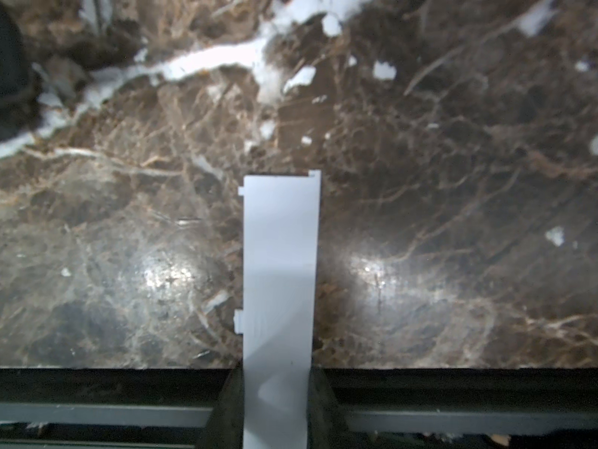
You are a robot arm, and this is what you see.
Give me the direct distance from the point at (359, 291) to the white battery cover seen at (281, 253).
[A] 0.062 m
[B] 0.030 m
B
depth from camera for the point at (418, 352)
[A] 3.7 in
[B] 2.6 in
A
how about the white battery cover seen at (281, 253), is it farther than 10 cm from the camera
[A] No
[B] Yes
A
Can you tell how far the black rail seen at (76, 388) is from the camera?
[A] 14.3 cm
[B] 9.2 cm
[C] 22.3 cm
B
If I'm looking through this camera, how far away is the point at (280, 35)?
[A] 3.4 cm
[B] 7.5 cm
B
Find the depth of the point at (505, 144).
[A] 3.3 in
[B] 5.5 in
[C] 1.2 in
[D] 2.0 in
A
